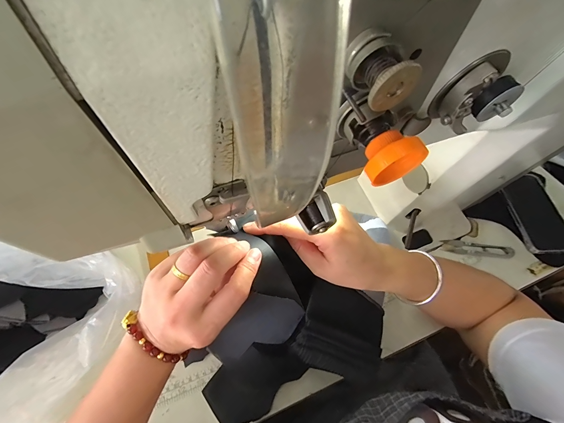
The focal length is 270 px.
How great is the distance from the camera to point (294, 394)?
1.195 feet

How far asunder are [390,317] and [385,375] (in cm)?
16.2

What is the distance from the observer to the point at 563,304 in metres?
0.907

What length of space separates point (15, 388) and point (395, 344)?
484 mm

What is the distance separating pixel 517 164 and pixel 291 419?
0.621 metres

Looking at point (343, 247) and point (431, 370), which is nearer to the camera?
point (343, 247)

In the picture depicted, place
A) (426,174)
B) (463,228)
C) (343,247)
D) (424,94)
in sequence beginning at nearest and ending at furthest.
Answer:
(424,94), (343,247), (426,174), (463,228)

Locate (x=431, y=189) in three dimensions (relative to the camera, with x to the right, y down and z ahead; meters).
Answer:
(0.198, -0.029, 0.361)

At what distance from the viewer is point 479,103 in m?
0.136

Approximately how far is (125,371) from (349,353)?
0.223 m

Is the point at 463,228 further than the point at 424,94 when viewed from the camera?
Yes

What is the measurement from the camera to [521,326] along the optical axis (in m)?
0.292

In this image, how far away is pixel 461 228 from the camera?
0.483 m

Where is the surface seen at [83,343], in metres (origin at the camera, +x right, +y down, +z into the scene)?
(-0.247, 0.165, 0.340)

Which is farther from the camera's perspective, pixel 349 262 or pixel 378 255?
pixel 378 255

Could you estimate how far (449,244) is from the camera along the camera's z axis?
479 mm

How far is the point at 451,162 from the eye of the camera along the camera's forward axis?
306mm

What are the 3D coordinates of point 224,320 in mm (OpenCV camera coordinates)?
(-44, 83, 208)

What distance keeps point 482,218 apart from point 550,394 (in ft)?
1.133

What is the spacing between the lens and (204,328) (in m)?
0.204

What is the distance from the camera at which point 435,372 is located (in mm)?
552

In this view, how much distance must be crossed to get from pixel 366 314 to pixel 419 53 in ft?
0.965

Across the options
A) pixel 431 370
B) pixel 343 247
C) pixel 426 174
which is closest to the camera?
pixel 343 247
